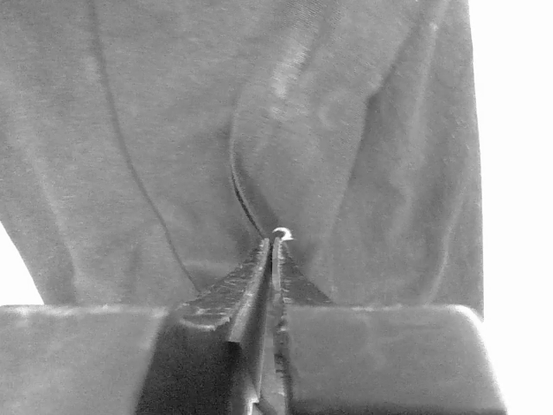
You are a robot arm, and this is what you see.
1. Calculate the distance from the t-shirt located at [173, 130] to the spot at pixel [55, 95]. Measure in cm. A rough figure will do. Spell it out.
five centimetres
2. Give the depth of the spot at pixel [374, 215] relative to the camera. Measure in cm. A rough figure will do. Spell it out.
nineteen centimetres
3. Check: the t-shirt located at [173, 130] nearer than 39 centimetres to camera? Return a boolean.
true
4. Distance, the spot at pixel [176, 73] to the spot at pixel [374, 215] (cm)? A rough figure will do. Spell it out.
twelve centimetres
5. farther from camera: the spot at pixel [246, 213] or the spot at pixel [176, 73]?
the spot at pixel [246, 213]
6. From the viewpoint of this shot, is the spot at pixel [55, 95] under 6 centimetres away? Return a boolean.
false
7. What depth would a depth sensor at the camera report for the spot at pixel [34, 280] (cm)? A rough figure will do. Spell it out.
eighteen centimetres
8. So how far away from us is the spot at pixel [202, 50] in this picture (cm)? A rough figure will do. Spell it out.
fifteen centimetres
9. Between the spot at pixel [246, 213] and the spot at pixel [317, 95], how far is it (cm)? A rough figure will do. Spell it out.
seven centimetres
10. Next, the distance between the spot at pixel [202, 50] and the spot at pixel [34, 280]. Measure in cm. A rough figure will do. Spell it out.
fifteen centimetres
